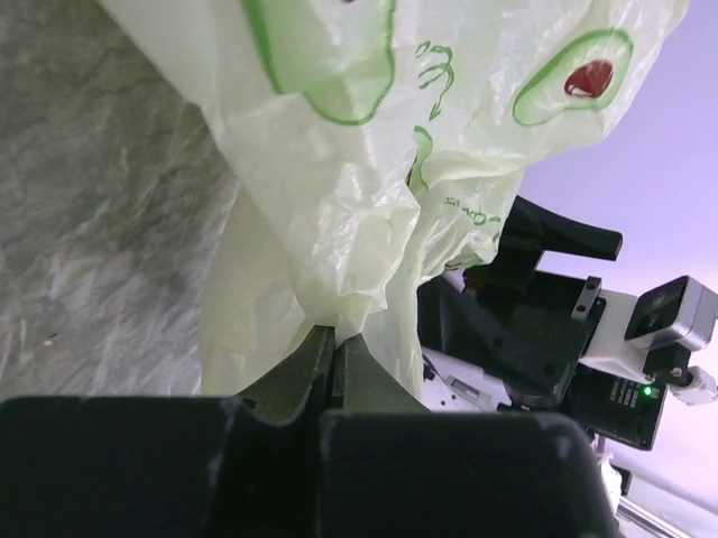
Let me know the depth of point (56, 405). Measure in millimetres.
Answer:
34mm.
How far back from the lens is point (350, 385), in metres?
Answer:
0.087m.
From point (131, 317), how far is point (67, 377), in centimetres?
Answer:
4.1cm.
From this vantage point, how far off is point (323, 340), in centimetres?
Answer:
11.6cm.
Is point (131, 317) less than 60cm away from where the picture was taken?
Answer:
Yes.
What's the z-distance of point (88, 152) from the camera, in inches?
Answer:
6.5in.
